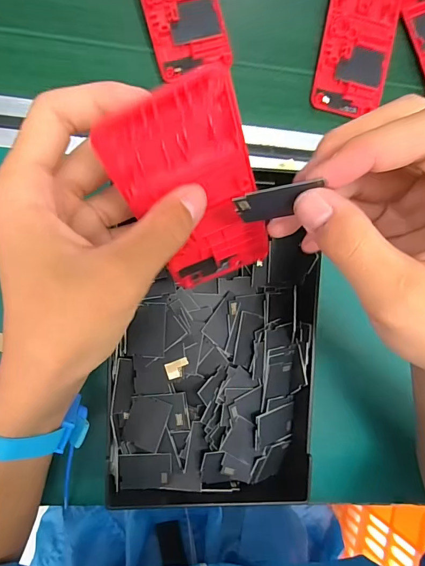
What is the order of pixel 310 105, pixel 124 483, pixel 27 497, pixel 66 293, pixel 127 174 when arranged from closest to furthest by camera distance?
pixel 66 293
pixel 127 174
pixel 27 497
pixel 124 483
pixel 310 105

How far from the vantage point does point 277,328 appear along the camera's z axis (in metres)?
0.299

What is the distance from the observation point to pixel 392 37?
0.376m

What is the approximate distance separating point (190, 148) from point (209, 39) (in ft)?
0.701

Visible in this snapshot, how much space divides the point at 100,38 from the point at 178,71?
72 mm

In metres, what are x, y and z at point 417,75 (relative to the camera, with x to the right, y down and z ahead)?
(0.180, -0.181, 0.391)

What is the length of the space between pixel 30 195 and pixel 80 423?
14.0cm

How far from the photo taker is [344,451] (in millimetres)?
378

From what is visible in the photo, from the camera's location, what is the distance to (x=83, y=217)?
7.96 inches

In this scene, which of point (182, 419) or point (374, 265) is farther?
point (182, 419)

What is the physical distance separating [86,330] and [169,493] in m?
0.191

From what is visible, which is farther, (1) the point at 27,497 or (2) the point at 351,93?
(2) the point at 351,93

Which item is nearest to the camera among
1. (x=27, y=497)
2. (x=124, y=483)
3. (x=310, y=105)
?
(x=27, y=497)

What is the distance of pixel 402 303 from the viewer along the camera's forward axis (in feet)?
0.550

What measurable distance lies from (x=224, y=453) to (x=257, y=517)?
13.7 cm

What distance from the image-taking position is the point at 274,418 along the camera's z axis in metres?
0.300

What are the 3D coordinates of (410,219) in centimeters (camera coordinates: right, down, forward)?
(10.0, -3.0, 21.3)

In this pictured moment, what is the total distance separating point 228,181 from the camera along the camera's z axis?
196 mm

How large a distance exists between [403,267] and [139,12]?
0.307 m

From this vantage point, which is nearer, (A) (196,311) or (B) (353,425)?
(A) (196,311)

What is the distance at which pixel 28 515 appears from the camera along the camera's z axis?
24.3cm

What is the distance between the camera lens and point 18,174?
6.22 inches

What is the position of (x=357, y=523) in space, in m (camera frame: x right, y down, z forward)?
(0.238, 0.399, 0.598)
